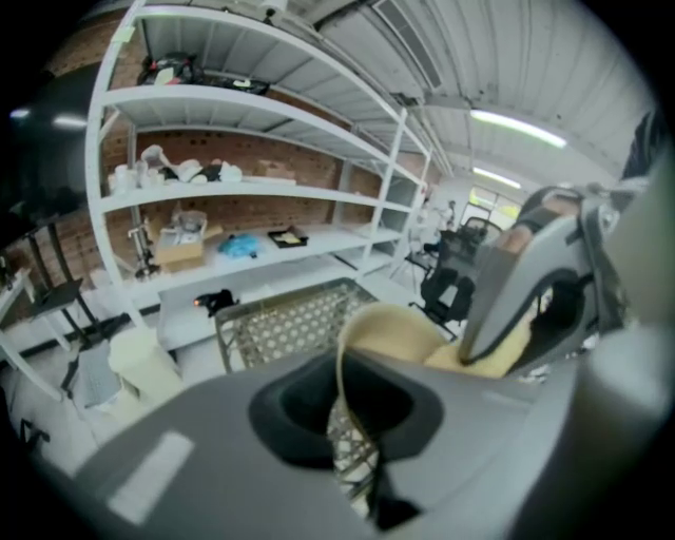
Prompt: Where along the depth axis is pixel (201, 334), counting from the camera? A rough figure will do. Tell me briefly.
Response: Estimated at 0.7 m.

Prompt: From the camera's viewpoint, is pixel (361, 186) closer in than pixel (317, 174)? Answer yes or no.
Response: no

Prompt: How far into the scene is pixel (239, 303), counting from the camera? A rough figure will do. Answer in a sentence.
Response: Its depth is about 1.0 m.

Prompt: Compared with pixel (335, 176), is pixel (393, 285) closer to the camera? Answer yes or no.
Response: no

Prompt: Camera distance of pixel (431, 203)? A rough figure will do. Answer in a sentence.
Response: It's 3.4 m away.

